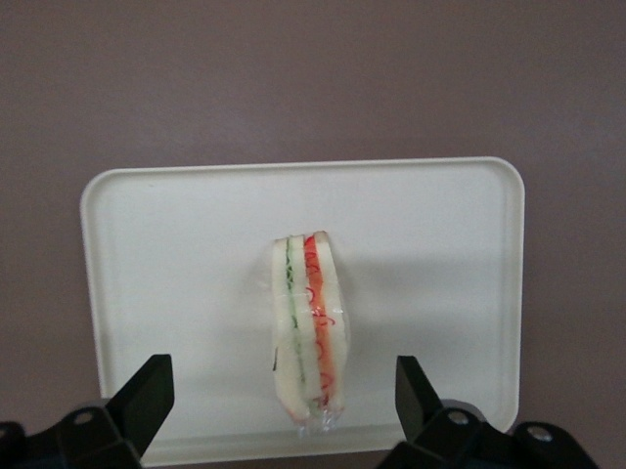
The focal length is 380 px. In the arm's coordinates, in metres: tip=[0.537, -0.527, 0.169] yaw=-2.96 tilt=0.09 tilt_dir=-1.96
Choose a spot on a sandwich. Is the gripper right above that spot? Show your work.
Sandwich: pixel (308, 327)
Where the gripper would land: (290, 298)
Offset right in the picture ≈ 0.013 m
Offset up in the picture ≈ -0.019 m
Picture right, in the arm's axes = (cos(yaw), sin(yaw)) = (cos(-2.96), sin(-2.96)) = (-0.984, -0.181)
Picture up, in the arm's axes = (-sin(yaw), cos(yaw)) = (0.181, -0.984)
Move = offset right × picture right + offset up × picture up = 0.013 × (-0.984, -0.181) + (-0.019) × (0.181, -0.984) = (-0.016, 0.016) m
Target = tip + move = (0.537, -0.527) + (-0.016, 0.016) = (0.521, -0.511) m
Length of the move = √((-0.016)² + 0.016²) = 0.023 m
Lined up (within 0.02 m)? 0.023 ≥ 0.02, so no
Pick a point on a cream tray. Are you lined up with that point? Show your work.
Cream tray: pixel (176, 254)
Where the gripper would land: (290, 298)
Offset right in the picture ≈ -0.096 m
Offset up in the picture ≈ 0.027 m
Picture right, in the arm's axes = (cos(yaw), sin(yaw)) = (cos(-2.96), sin(-2.96)) = (-0.984, -0.181)
Picture up, in the arm's axes = (-sin(yaw), cos(yaw)) = (0.181, -0.984)
Move = offset right × picture right + offset up × picture up = -0.096 × (-0.984, -0.181) + 0.027 × (0.181, -0.984) = (0.099, -0.009) m
Target = tip + move = (0.537, -0.527) + (0.099, -0.009) = (0.636, -0.536) m
Length of the move = √(0.099² + (-0.009)²) = 0.099 m
Lined up (within 0.02 m)? 0.099 ≥ 0.02, so no
